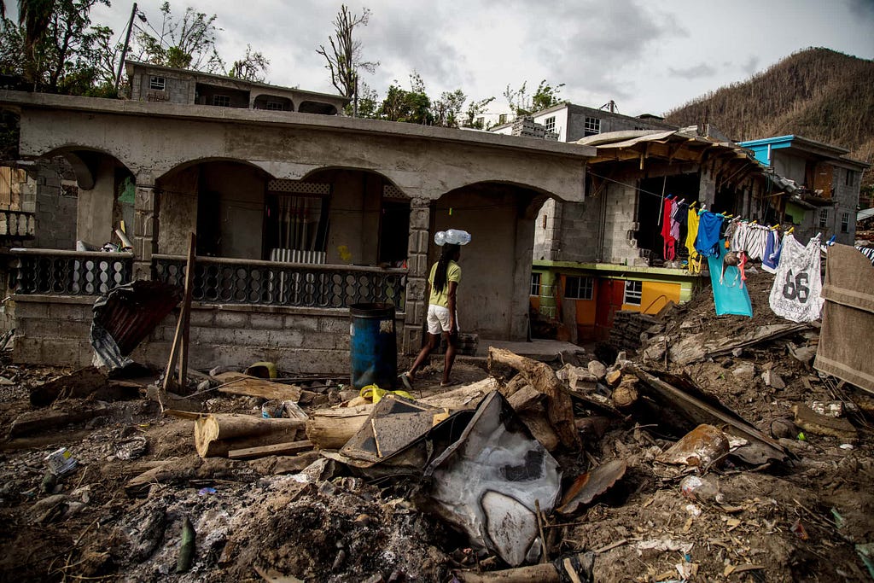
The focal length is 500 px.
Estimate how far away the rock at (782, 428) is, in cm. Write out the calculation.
Endpoints: (769, 429), (798, 429)
Physical span ≈ 31.7 cm
Apparent span = 798 − 769 = 29 px
Distance from the camera = focal length × physical span / apparent span = 500 × 31.7 / 29 = 546.6 cm
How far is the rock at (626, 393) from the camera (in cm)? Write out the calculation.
Endpoints: (625, 380), (625, 409)
Physical span ≈ 30.4 cm
Apparent span = 409 − 380 = 29 px
Distance from the camera = focal length × physical span / apparent span = 500 × 30.4 / 29 = 524.1 cm
